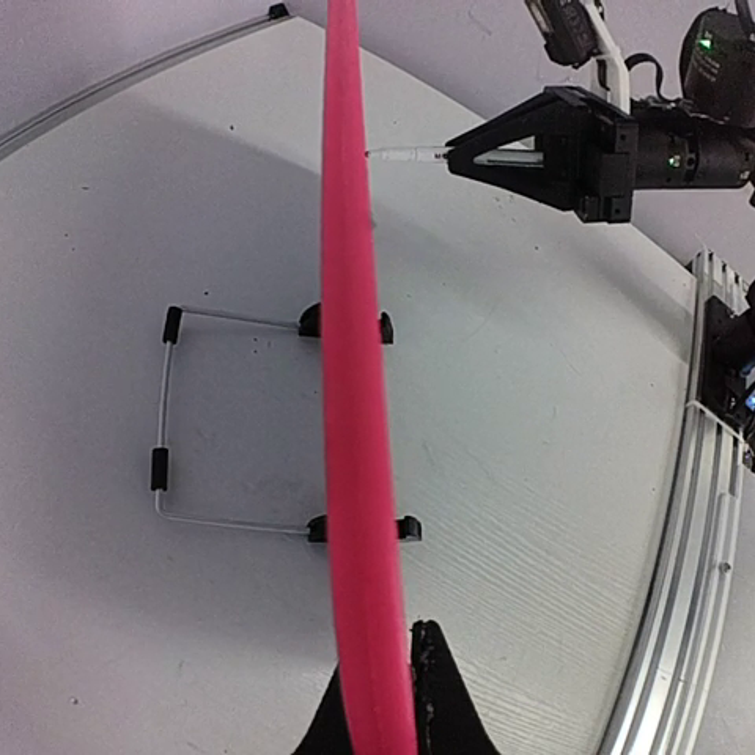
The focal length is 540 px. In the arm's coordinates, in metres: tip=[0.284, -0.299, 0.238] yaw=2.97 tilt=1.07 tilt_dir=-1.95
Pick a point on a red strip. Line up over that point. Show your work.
Red strip: at (360, 472)
Where the gripper would land: (264, 661)
Error right in the picture ≈ -0.023 m (as if seen from straight overhead; perspective puts the point's pixel right of the landing spot)
Error up in the picture ≈ 0.014 m
Picture right, in the arm's axes = (cos(yaw), sin(yaw)) = (cos(2.97), sin(2.97)) = (-0.985, 0.171)
Picture up, in the arm's axes = (-sin(yaw), cos(yaw)) = (-0.171, -0.985)
Move = error right × picture right + error up × picture up = -0.023 × (-0.985, 0.171) + 0.014 × (-0.171, -0.985) = (0.020, -0.018) m
New position = tip + move = (0.284, -0.299) + (0.020, -0.018) = (0.304, -0.317) m
Distance to move = √(0.020² + (-0.018)²) = 0.027 m
Lined up before the move (within 0.02 m)? 0.027 ≥ 0.02, so no
